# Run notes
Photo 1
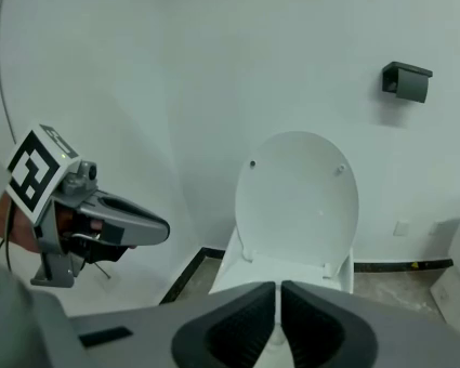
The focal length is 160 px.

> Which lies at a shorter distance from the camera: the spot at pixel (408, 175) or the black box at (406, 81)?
the black box at (406, 81)
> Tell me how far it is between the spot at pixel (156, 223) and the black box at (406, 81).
roughly 796 mm
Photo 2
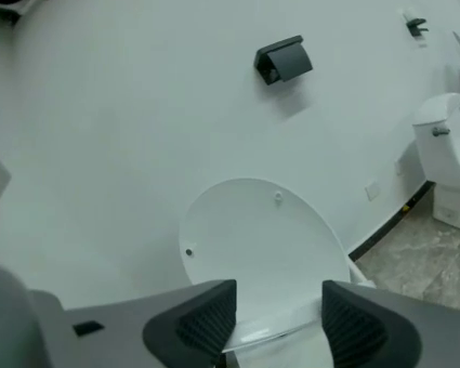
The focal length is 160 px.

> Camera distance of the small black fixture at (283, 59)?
roughly 449 mm
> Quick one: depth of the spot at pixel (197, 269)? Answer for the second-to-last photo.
roughly 1063 mm
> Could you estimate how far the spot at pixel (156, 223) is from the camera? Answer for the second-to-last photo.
roughly 200 mm
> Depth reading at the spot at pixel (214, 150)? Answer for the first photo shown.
roughly 840 mm
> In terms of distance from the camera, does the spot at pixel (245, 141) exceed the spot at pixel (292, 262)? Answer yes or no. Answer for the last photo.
yes
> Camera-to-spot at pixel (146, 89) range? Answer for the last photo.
roughly 573 mm
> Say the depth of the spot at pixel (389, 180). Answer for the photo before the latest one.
roughly 504 mm
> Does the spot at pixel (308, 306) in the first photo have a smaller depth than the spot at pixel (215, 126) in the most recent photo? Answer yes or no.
yes
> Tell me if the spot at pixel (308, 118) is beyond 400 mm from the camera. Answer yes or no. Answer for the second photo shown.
yes
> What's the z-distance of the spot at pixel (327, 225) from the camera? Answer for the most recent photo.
roughly 281 mm
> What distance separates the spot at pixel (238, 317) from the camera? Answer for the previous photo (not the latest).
roughly 61 mm
